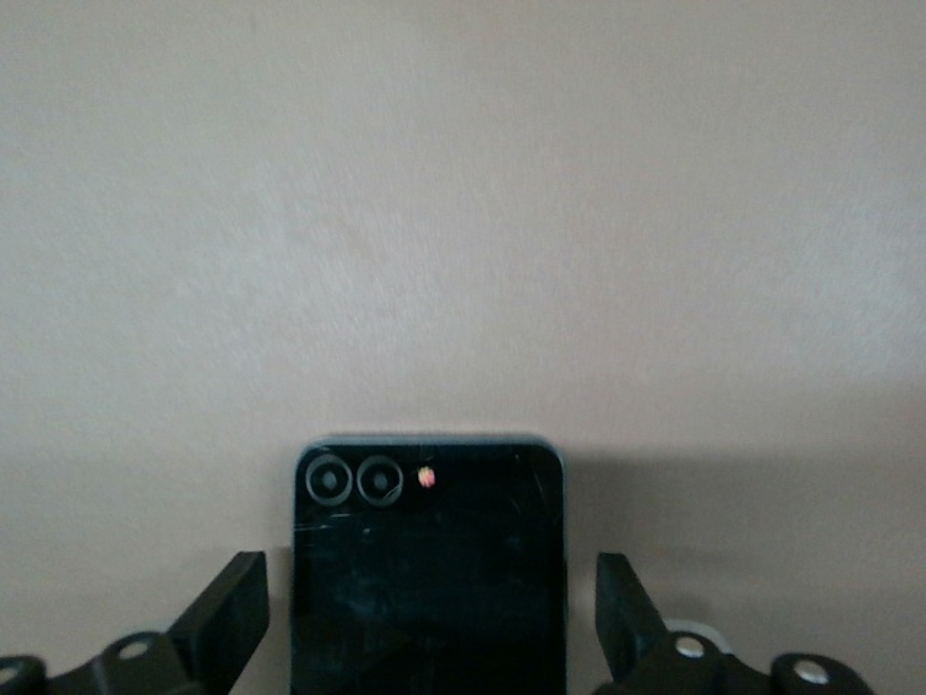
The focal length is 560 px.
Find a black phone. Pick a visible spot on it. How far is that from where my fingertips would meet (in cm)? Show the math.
Where the fingertips would meet: pixel (432, 565), depth ≈ 16.4 cm
Black phone: pixel (428, 556), depth ≈ 14.9 cm
Forward = object depth - fingertip depth = 14.9 - 16.4 = -1.5 cm
Right of the fingertips ≈ 0.0 cm
Down from the fingertips ≈ -0.8 cm
Straight-line distance = sqrt(forward^2 + right^2 + down^2) = sqrt((-1.5)^2 + 0.0^2 + (-0.8)^2) = 1.7 cm
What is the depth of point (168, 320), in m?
0.17
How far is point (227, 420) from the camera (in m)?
0.16
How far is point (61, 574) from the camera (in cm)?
16.2
